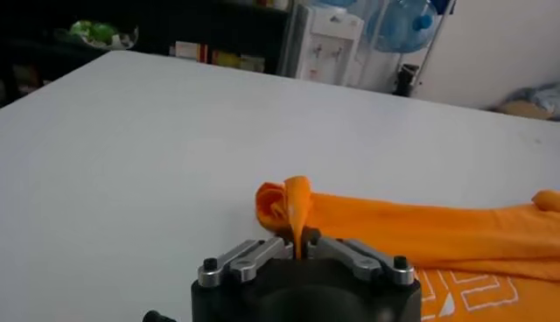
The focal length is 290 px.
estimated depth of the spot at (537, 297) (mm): 234
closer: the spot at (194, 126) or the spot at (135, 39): spot at (194, 126)
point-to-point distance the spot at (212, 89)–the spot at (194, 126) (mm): 138
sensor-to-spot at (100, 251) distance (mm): 197
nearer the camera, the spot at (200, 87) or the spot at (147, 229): spot at (147, 229)
